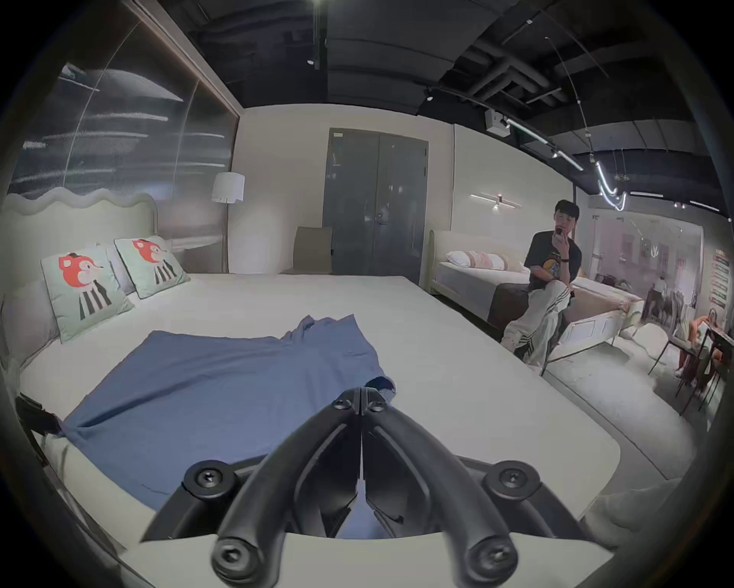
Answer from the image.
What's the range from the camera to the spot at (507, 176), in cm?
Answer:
~290.1 centimetres
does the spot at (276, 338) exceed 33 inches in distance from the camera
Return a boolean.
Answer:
false
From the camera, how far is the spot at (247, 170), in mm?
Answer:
~2386 millimetres
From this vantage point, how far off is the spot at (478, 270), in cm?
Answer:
~238.2 centimetres
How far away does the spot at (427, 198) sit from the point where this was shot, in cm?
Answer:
~287.3 centimetres
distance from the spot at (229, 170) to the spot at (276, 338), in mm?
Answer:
~3056 millimetres
